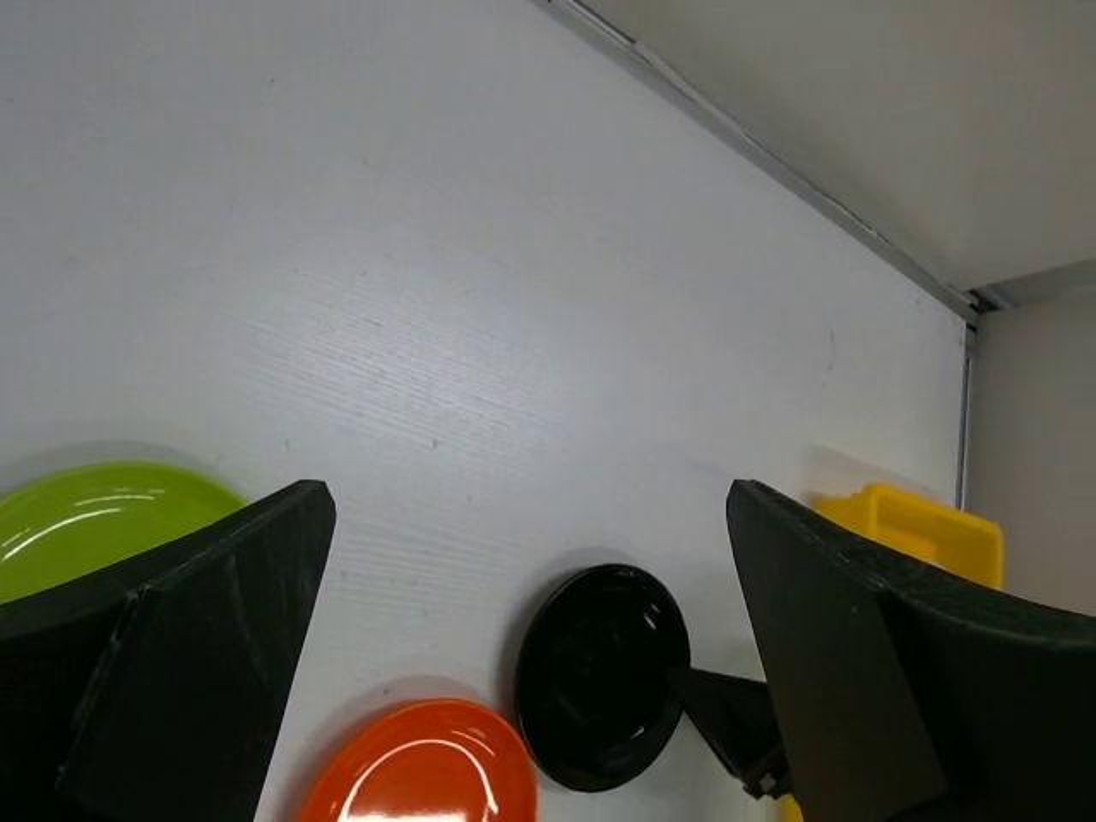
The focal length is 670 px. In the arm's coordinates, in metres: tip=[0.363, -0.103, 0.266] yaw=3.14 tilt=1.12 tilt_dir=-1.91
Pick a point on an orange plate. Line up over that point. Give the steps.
Orange plate: at (420, 769)
Going straight down, the gripper lands at: (281, 501)
Gap right in the picture ≈ 0.081 m
Gap up in the picture ≈ -0.155 m
Picture right, in the arm's axes = (cos(yaw), sin(yaw)) = (cos(3.14), sin(3.14)) = (-1.000, 0.002)
Picture up, in the arm's axes = (-sin(yaw), cos(yaw)) = (-0.002, -1.000)
Move = gap right * picture right + gap up * picture up = 0.081 * (-1.000, 0.002) + (-0.155) * (-0.002, -1.000) = (-0.081, 0.155) m
New position = tip + move = (0.363, -0.103) + (-0.081, 0.155) = (0.282, 0.052) m
Distance to move = sqrt((-0.081)^2 + 0.155^2) = 0.175 m
Lined up before moving (within 0.02 m)? 0.175 >= 0.02, so no
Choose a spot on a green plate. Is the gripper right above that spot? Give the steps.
Green plate: at (101, 523)
Going straight down, the gripper lands at: (281, 501)
Gap right in the picture ≈ -0.081 m
Gap up in the picture ≈ -0.010 m
Picture right, in the arm's axes = (cos(yaw), sin(yaw)) = (cos(3.14), sin(3.14)) = (-1.000, 0.002)
Picture up, in the arm's axes = (-sin(yaw), cos(yaw)) = (-0.002, -1.000)
Move = gap right * picture right + gap up * picture up = -0.081 * (-1.000, 0.002) + (-0.010) * (-0.002, -1.000) = (0.081, 0.010) m
New position = tip + move = (0.363, -0.103) + (0.081, 0.010) = (0.444, -0.093) m
Distance to move = sqrt(0.081^2 + 0.010^2) = 0.082 m
Lined up (within 0.02 m)? 0.082 >= 0.02, so no
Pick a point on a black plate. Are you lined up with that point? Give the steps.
Black plate: at (600, 677)
Going straight down, the gripper lands at: (281, 501)
Gap right in the picture ≈ 0.212 m
Gap up in the picture ≈ -0.122 m
Picture right, in the arm's axes = (cos(yaw), sin(yaw)) = (cos(3.14), sin(3.14)) = (-1.000, 0.002)
Picture up, in the arm's axes = (-sin(yaw), cos(yaw)) = (-0.002, -1.000)
Move = gap right * picture right + gap up * picture up = 0.212 * (-1.000, 0.002) + (-0.122) * (-0.002, -1.000) = (-0.212, 0.122) m
New position = tip + move = (0.363, -0.103) + (-0.212, 0.122) = (0.151, 0.019) m
Distance to move = sqrt((-0.212)^2 + 0.122^2) = 0.245 m
Lined up (within 0.02 m)? 0.245 >= 0.02, so no
